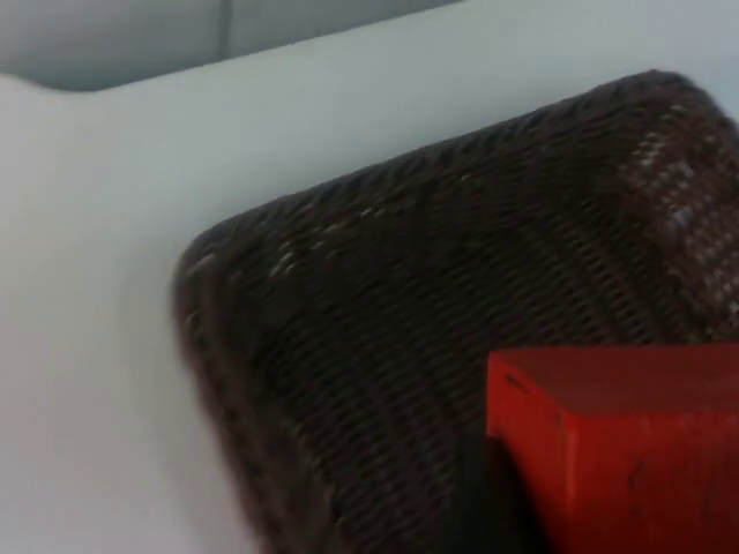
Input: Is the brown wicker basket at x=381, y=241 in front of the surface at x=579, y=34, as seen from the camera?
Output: Yes.
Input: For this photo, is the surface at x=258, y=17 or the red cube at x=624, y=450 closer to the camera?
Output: red cube at x=624, y=450
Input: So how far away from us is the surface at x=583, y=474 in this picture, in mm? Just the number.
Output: 82
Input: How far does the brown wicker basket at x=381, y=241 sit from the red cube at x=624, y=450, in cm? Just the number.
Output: 25.1
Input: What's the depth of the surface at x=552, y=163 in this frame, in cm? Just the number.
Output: 35.6
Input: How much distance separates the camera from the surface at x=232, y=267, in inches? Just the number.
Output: 11.2
